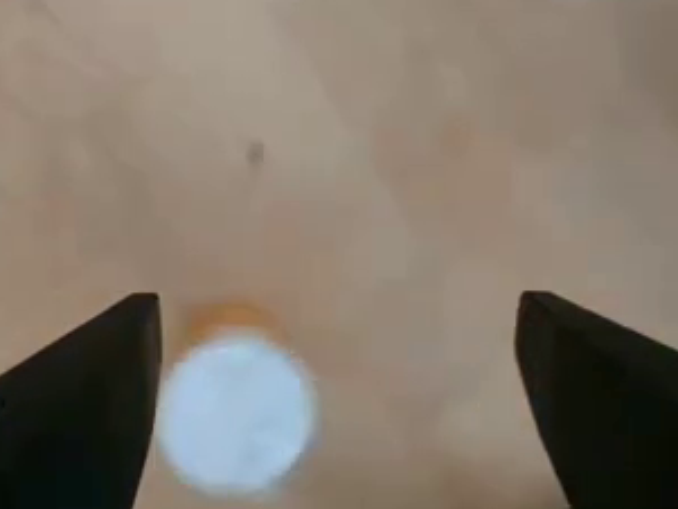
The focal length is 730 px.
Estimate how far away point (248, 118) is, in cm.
27.1
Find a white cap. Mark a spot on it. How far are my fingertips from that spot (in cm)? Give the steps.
Where the fingertips would meet: at (337, 319), depth ≈ 10.9 cm
White cap: at (235, 402), depth ≈ 21.0 cm
Forward = object depth - fingertip depth = 21.0 - 10.9 = 10.1 cm
Right of the fingertips ≈ -2.0 cm
Down from the fingertips ≈ 4.1 cm
Distance = √(forward² + right² + down²) = √(10.1² + (-2.0)² + 4.1²) = 11.1 cm
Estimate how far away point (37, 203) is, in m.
0.266
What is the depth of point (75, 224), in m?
0.268
